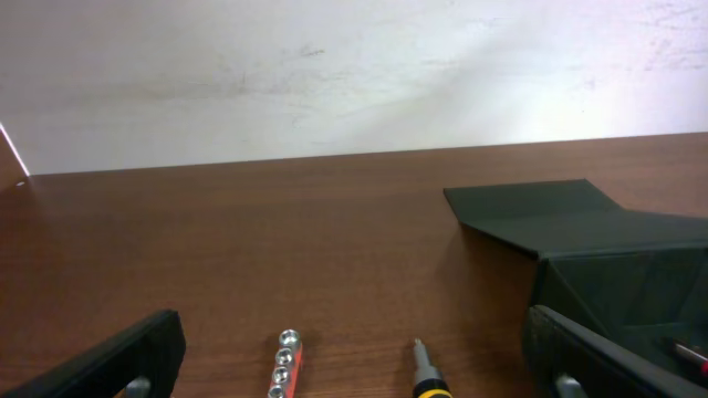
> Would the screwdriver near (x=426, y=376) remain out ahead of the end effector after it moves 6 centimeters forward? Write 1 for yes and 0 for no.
1
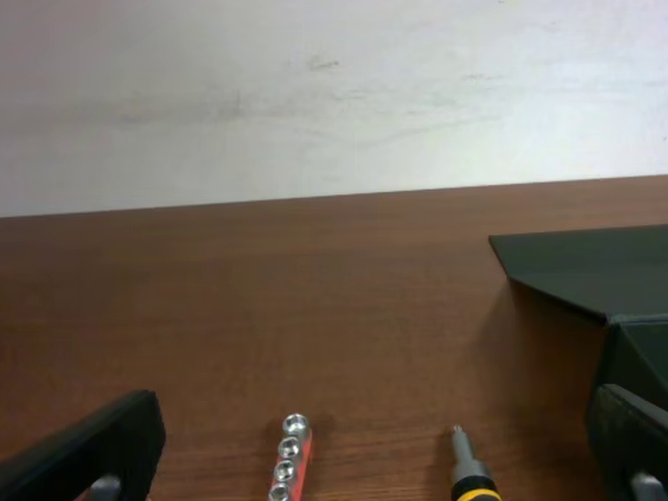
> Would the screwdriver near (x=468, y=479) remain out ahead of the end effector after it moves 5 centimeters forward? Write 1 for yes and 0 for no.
1
